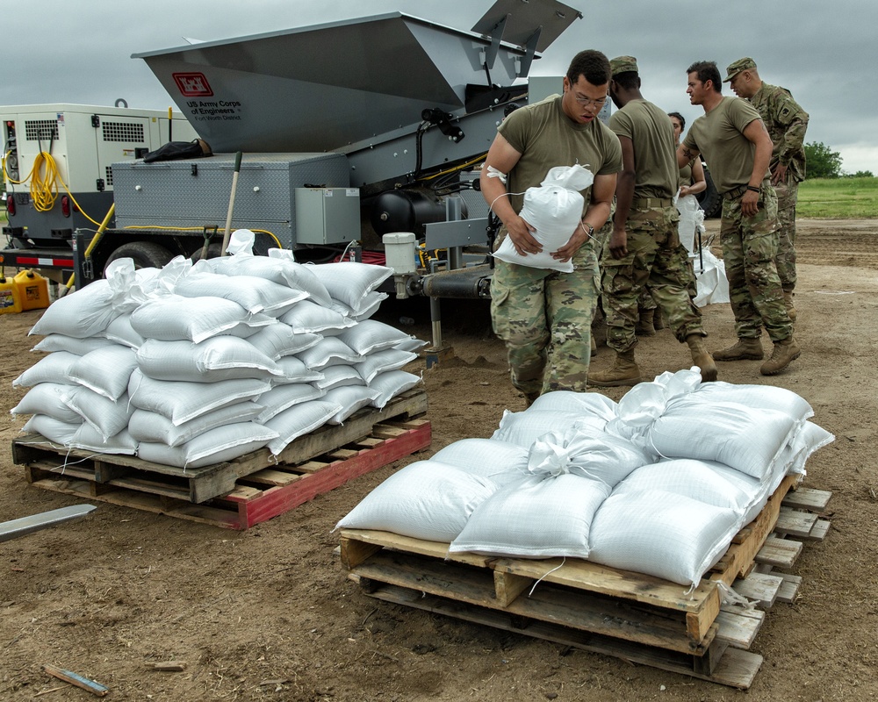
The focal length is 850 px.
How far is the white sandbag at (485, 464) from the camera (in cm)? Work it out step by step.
Edges: (447, 446), (523, 475)
Actual span ≈ 28.7 cm
Apparent span = √((523 − 447)² + (475 − 446)²) = 81 px
Distance = focal length × actual span ÷ apparent span = 850 × 28.7 ÷ 81 = 301.2 cm
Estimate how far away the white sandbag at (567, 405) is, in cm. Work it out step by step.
Edges: (534, 400), (615, 412)
Actual span ≈ 32.2 cm
Apparent span = √((615 − 534)² + (412 − 400)²) = 82 px
Distance = focal length × actual span ÷ apparent span = 850 × 32.2 ÷ 82 = 333.8 cm
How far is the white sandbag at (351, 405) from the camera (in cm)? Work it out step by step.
Edges: (329, 423), (376, 390)
Actual span ≈ 29.0 cm
Apparent span = √((376 − 329)² + (423 − 390)²) = 57 px
Distance = focal length × actual span ÷ apparent span = 850 × 29.0 ÷ 57 = 432.5 cm
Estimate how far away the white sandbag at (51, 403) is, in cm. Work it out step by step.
Edges: (11, 409), (83, 421)
Actual span ≈ 34.5 cm
Apparent span = √((83 − 11)² + (421 − 409)²) = 73 px
Distance = focal length × actual span ÷ apparent span = 850 × 34.5 ÷ 73 = 401.7 cm
